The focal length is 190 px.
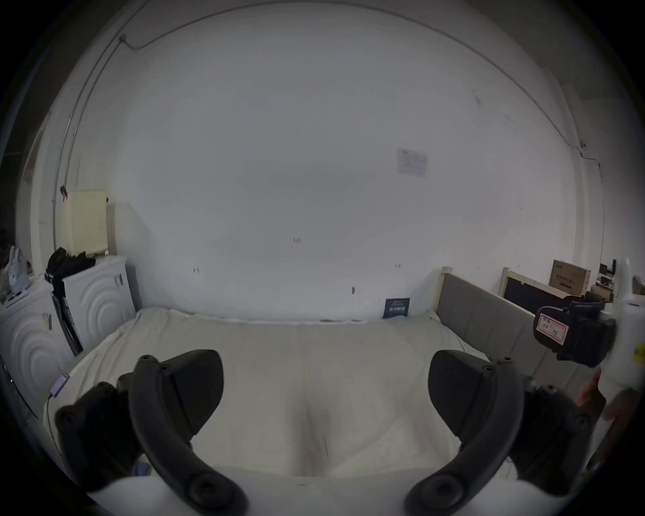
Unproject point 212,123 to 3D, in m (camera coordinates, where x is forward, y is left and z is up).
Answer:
(0.791, 0.627, 0.774)

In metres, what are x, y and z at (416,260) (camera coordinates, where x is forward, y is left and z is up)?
(1.147, -0.604, -0.009)

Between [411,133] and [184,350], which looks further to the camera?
[411,133]

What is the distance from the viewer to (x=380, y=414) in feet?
1.448

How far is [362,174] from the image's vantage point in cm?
98.7

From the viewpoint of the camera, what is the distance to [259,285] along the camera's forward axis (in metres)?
1.038

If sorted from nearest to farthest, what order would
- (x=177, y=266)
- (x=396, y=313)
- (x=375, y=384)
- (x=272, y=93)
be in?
(x=375, y=384), (x=272, y=93), (x=177, y=266), (x=396, y=313)

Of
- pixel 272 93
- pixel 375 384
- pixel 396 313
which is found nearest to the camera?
pixel 375 384

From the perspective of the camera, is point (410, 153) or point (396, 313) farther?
point (396, 313)

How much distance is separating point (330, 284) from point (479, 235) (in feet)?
4.161

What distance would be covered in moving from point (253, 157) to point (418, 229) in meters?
1.058

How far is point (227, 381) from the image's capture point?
537 millimetres

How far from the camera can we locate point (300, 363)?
0.679 meters

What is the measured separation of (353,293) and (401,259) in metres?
0.368

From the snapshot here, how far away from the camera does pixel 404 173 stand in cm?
101.3

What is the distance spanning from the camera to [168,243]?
0.912 m

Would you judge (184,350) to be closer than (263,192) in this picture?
Yes

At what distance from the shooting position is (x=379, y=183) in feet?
3.313

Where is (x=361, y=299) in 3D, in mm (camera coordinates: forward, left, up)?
(1147, -237, -249)

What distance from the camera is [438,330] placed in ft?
2.831

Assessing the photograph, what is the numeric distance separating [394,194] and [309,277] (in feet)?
2.290

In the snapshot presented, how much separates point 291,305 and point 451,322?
92.3 centimetres

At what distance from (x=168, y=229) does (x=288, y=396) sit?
1.093 m
